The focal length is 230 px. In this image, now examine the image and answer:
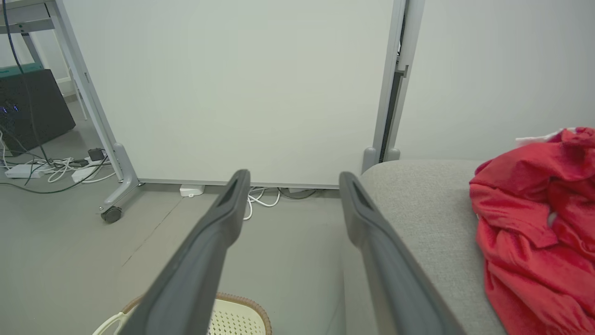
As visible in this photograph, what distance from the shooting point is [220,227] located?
0.077 meters

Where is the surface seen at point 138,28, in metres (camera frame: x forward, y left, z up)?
(0.655, 0.468, 0.407)

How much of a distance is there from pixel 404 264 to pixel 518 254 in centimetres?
22.6

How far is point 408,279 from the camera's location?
6.0 cm

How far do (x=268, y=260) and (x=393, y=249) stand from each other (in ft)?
2.226

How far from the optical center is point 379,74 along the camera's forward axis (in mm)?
658

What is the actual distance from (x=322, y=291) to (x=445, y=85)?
67.4 centimetres

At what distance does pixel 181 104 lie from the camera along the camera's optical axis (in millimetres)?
766

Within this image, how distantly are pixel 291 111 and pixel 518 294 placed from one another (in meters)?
0.662

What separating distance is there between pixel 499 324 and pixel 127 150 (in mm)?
1120

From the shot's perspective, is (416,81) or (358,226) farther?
(416,81)

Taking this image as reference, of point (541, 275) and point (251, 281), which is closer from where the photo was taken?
point (541, 275)

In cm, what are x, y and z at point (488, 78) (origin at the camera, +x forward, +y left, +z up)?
(62.2, -54.9, 24.7)

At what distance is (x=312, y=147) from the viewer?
2.626 feet

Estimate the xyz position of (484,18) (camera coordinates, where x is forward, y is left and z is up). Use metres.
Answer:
(0.551, -0.484, 0.377)

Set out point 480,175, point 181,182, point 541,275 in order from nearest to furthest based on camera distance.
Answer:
1. point 541,275
2. point 480,175
3. point 181,182

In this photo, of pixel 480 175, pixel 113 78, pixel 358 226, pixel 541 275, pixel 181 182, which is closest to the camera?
pixel 358 226

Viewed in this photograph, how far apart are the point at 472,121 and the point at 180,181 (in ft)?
3.545

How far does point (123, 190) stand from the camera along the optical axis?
88.9 centimetres

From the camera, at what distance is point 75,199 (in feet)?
3.155

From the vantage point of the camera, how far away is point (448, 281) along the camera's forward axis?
0.236 m

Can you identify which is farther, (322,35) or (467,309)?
(322,35)

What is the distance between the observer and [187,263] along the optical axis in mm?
64
